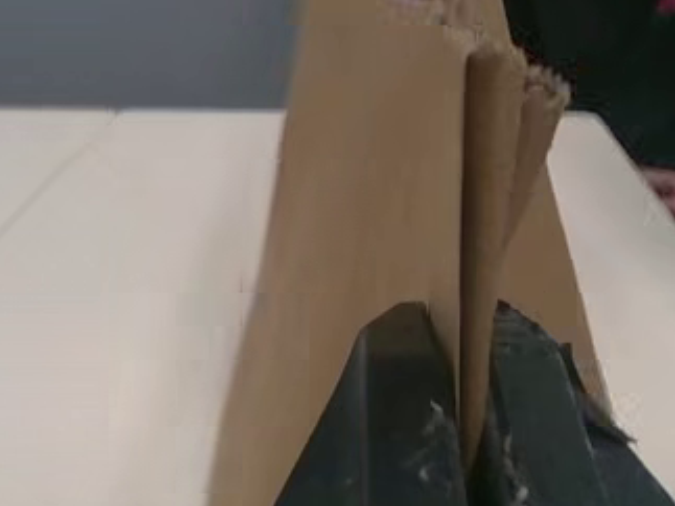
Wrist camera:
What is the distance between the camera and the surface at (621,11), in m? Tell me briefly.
The z-distance from the camera to the surface at (621,11) is 0.956 metres.
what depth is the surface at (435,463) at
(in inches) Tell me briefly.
The surface at (435,463) is at a depth of 2.5 inches.
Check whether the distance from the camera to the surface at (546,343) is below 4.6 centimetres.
No.
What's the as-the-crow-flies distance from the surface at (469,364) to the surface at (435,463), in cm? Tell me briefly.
A string stretched from the surface at (469,364) to the surface at (435,463) would measure 1.0 centimetres.
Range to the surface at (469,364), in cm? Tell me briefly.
The distance from the camera to the surface at (469,364) is 7.0 centimetres.
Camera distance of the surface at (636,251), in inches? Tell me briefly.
Looking through the camera, the surface at (636,251) is about 17.8 inches away.
